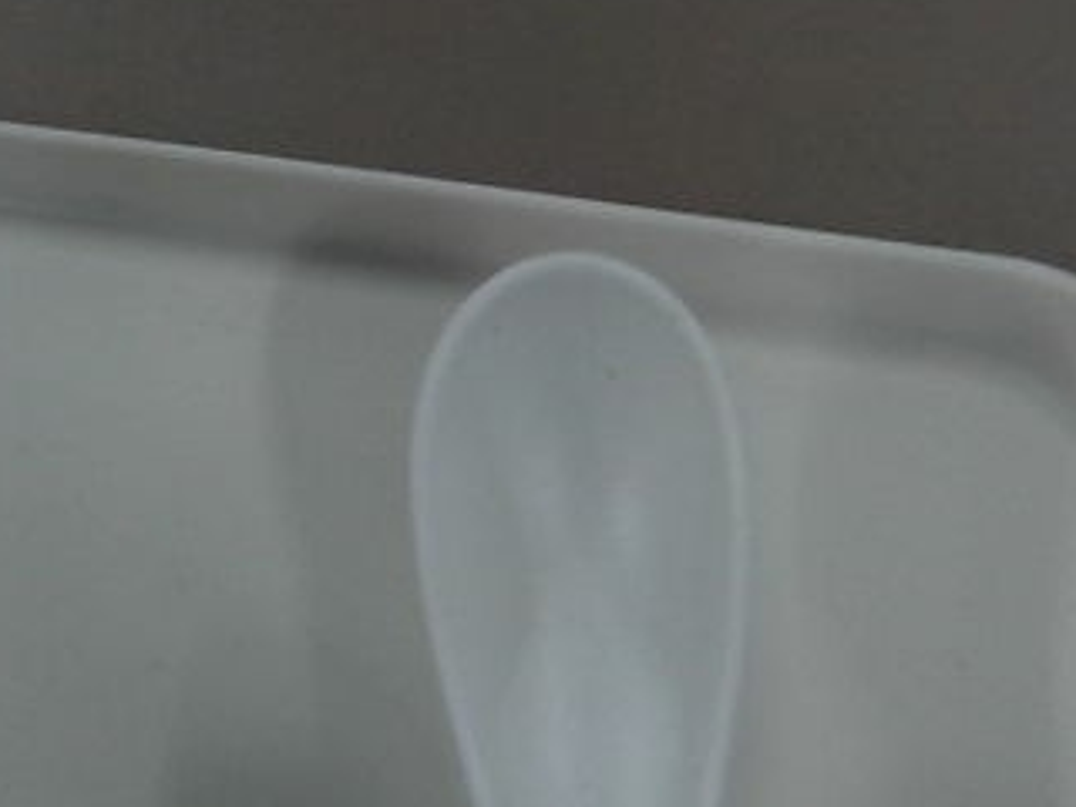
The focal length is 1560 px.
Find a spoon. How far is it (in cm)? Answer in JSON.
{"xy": [580, 516], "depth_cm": 21.3}
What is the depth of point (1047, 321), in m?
0.225
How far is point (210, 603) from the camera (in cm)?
22.0
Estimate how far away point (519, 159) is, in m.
0.251
